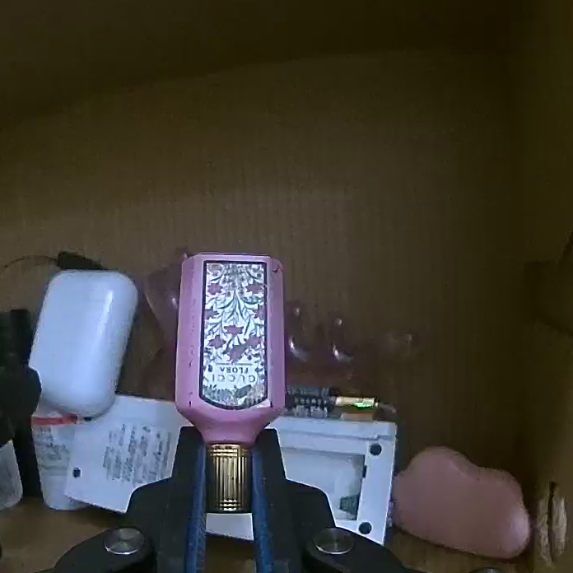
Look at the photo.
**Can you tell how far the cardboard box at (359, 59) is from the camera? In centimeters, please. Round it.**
It's roughly 16cm from the lens.

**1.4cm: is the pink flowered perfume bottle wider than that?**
yes

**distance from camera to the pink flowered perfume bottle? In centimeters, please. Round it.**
Approximately 12cm.

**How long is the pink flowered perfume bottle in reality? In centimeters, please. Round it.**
It's 6cm long.

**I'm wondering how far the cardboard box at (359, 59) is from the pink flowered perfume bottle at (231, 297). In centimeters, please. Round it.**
Close to 11cm.

